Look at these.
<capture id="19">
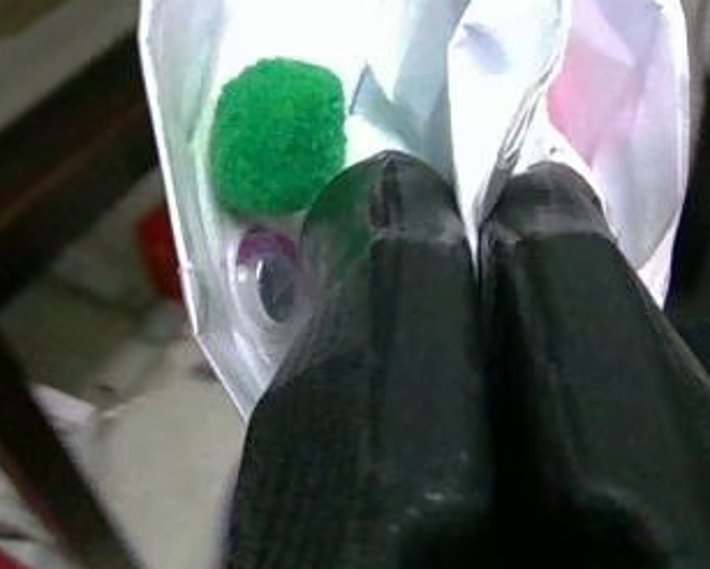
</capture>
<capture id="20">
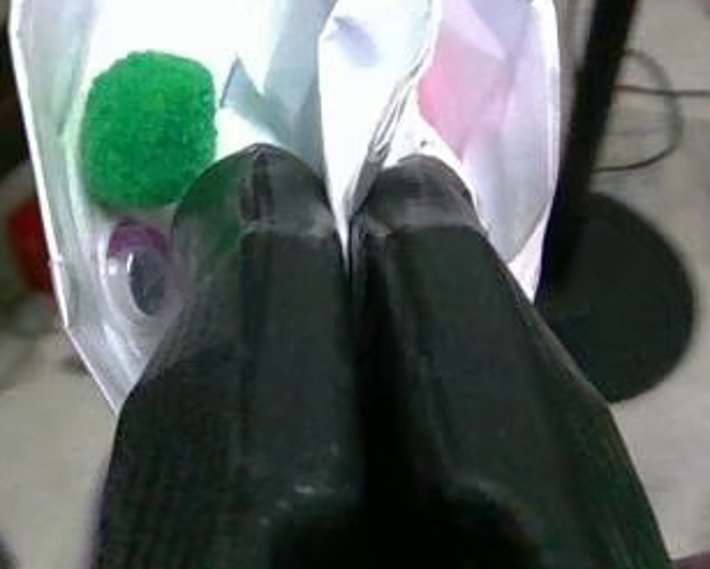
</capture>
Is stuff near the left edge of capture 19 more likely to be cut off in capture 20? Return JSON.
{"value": "yes"}
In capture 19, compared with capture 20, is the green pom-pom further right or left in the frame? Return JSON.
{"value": "right"}
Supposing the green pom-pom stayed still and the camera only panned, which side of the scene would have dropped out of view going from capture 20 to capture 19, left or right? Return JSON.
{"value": "right"}
